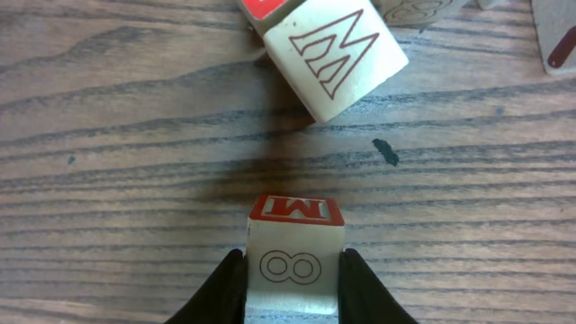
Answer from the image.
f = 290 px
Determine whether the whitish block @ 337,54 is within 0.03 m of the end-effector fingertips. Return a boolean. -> false
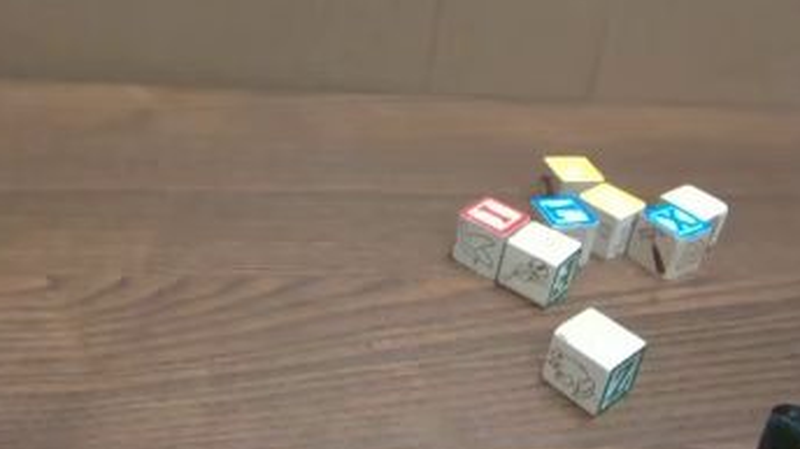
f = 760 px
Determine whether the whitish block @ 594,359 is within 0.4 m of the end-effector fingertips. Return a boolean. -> true
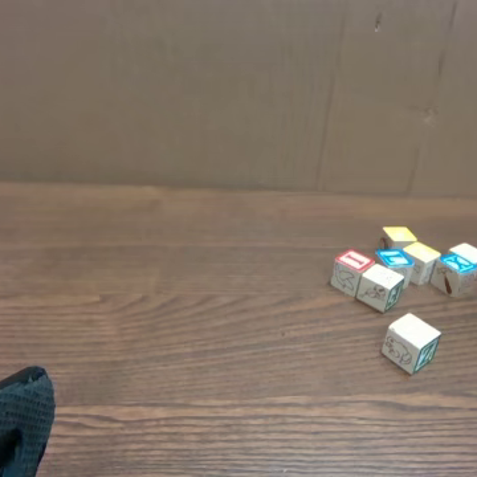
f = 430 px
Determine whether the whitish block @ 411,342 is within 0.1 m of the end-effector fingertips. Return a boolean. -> false
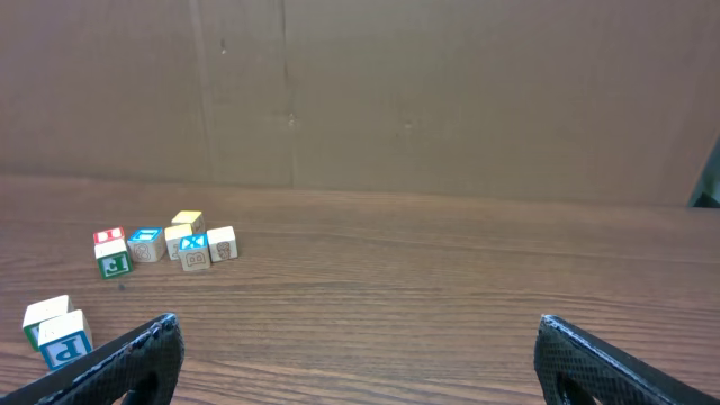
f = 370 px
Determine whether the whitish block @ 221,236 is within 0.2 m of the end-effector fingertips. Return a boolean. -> false
